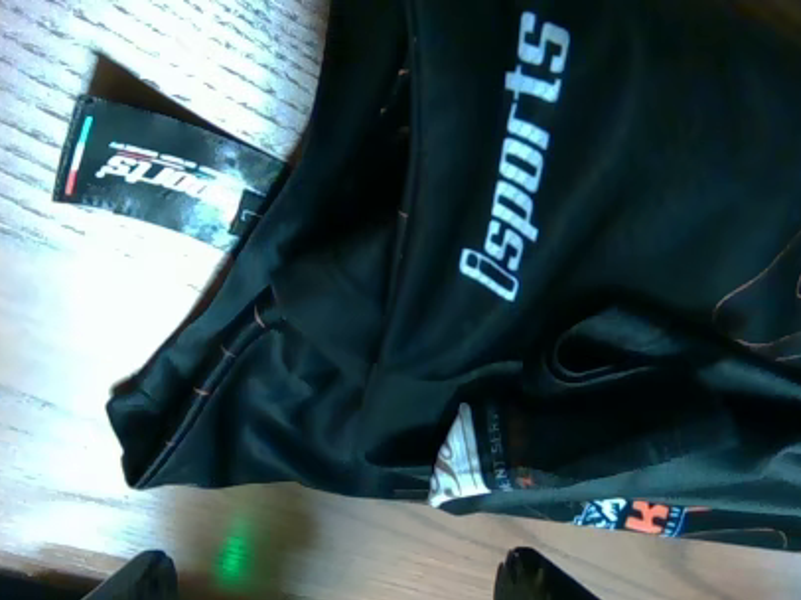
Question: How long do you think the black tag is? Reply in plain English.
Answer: Roughly 4.6 cm at its longest.

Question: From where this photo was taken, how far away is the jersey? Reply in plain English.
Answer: That's 15.6 cm.

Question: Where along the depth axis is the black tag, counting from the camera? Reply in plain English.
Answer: The depth is 14.9 cm.

